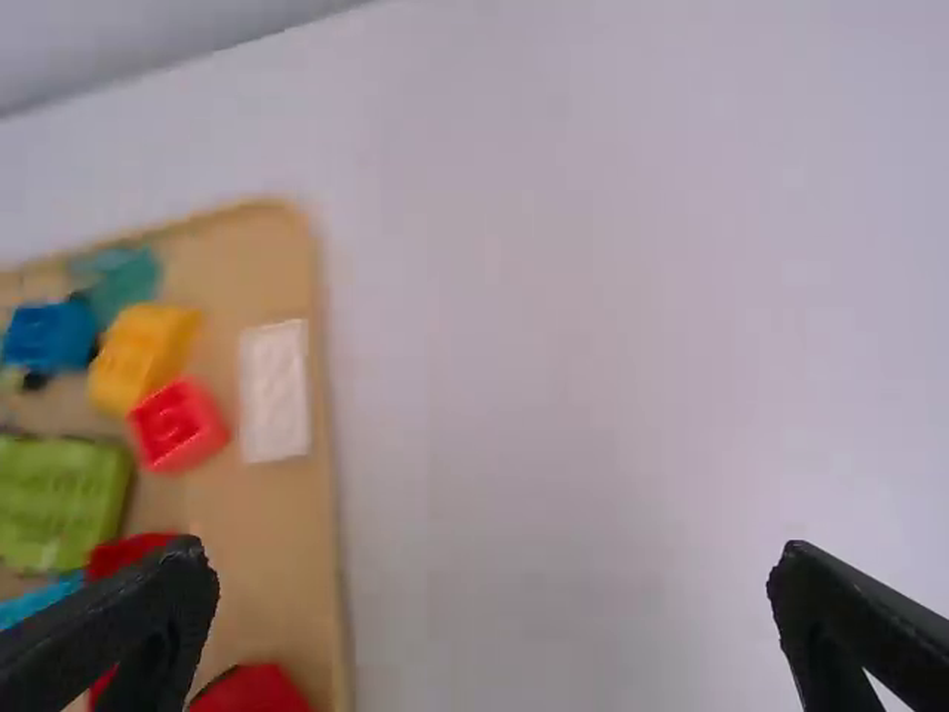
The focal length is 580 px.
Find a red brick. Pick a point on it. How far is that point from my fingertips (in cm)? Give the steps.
Where the fingertips would meet: at (490, 571), depth ≈ 9.5 cm
Red brick: at (180, 424), depth ≈ 25.8 cm
Ahead = object depth − fingertip depth = 25.8 − 9.5 = 16.3 cm
Right of the fingertips ≈ -13.8 cm
Down from the fingertips ≈ -0.6 cm
Total distance = √(ahead² + right² + down²) = √(16.3² + (-13.8)² + (-0.6)²) = 21.4 cm
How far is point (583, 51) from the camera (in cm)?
30.5
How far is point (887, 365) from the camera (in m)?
0.231
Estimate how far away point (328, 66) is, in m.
0.339
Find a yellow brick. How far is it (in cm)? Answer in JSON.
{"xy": [143, 358], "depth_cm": 27.4}
